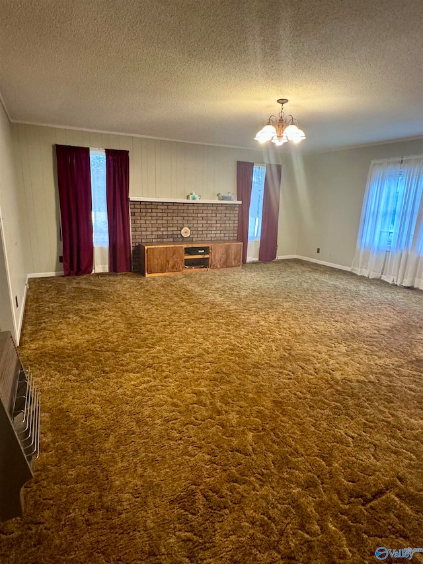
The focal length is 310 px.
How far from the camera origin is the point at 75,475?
1.59 metres

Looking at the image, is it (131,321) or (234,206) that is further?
(234,206)

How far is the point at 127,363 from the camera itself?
2643mm

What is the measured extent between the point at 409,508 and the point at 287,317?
2.42m

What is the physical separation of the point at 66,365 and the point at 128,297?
1861 mm

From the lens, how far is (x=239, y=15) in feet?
6.07

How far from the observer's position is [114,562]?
47.6 inches

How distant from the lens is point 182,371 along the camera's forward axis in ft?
8.36

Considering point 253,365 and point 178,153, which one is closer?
point 253,365

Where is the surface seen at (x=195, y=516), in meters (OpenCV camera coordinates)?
(-0.07, 1.06, 1.40)

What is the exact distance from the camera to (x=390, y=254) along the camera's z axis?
5.56m

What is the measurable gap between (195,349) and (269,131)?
246cm

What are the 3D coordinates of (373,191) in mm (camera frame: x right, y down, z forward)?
(2985, -1666, 5719)

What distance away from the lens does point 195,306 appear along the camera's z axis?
13.5ft

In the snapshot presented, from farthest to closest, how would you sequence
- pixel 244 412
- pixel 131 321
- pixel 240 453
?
pixel 131 321 → pixel 244 412 → pixel 240 453

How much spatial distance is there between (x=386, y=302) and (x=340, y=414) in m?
2.95

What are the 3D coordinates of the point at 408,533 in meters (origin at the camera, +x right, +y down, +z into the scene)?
(0.86, 1.10, 1.36)

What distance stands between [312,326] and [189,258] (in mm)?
3070

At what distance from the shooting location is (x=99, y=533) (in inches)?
51.8

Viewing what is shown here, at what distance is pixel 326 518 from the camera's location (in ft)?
4.64

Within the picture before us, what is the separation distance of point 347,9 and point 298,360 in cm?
247

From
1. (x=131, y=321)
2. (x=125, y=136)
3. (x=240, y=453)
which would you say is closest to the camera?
(x=240, y=453)

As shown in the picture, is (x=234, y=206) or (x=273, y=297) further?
(x=234, y=206)
